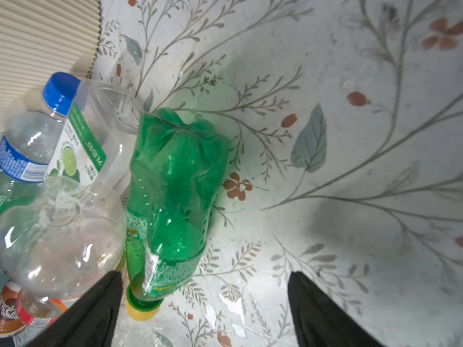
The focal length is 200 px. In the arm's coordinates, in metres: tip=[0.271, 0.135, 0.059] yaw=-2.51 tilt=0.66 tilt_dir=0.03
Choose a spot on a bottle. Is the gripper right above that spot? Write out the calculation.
Bottle: at (179, 159)
Spot straight below the gripper: (240, 241)
Offset right in the image ≈ -0.012 m
Offset up in the image ≈ 0.055 m
Image right, in the arm's axes = (cos(yaw), sin(yaw)) = (cos(-2.51), sin(-2.51)) = (-0.807, -0.590)
Image up, in the arm's axes = (-sin(yaw), cos(yaw)) = (0.590, -0.807)
Move = offset right · image right + offset up · image up = -0.012 · (-0.807, -0.590) + 0.055 · (0.590, -0.807) = (0.042, -0.037) m
Goal = tip + move = (0.271, 0.135) + (0.042, -0.037) = (0.313, 0.098) m
Distance to move = √(0.042² + (-0.037)²) = 0.056 m
Lined up (within 0.02 m)? 0.056 ≥ 0.02, so no
